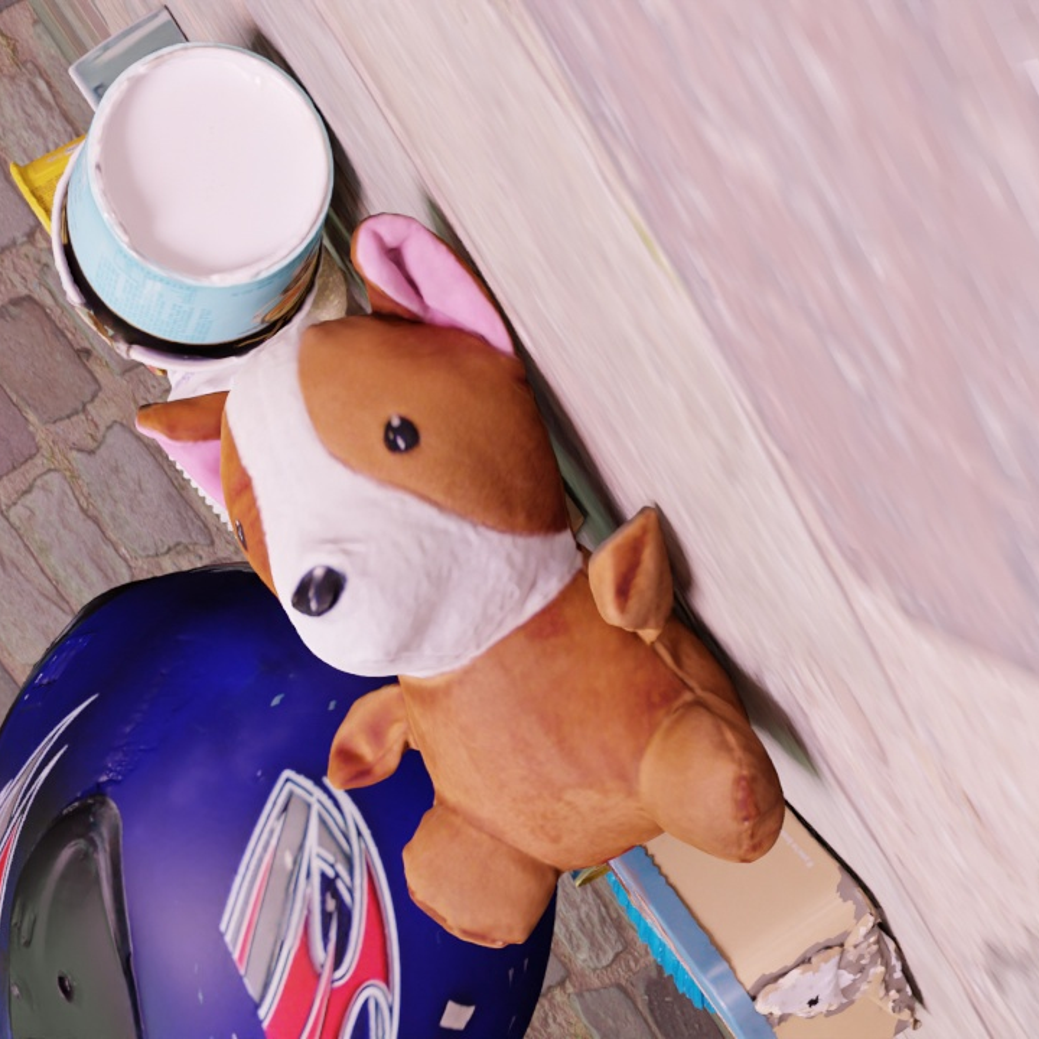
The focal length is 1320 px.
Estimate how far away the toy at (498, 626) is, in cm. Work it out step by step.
Edge pixels: (382, 216), (728, 858)
Actual span ≈ 21.1 cm
Span in pixels = √((728 - 382)² + (858 - 216)²) = 729 px
Distance from the camera = focal length · actual span / span in pixels = 1320 · 21.1 / 729 = 38.2 cm
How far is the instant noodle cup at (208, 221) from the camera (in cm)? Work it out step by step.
Edge pixels: (192, 42), (192, 361)
Actual span ≈ 11.5 cm
Span in pixels = 361 - 42 = 319 px
Distance from the camera = focal length · actual span / span in pixels = 1320 · 11.5 / 319 = 47.6 cm
